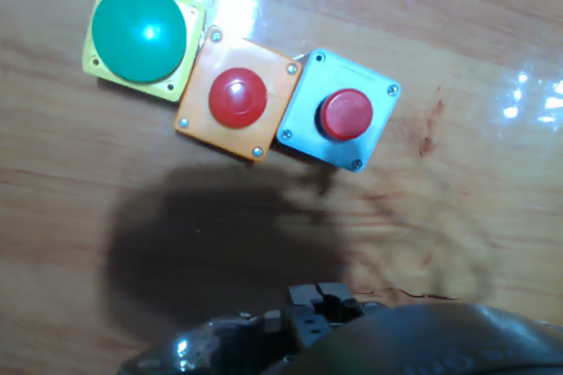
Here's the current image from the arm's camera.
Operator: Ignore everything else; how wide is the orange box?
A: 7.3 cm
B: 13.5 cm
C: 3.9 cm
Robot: A: 7.3 cm
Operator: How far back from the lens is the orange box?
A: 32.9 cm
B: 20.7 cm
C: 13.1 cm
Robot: A: 32.9 cm
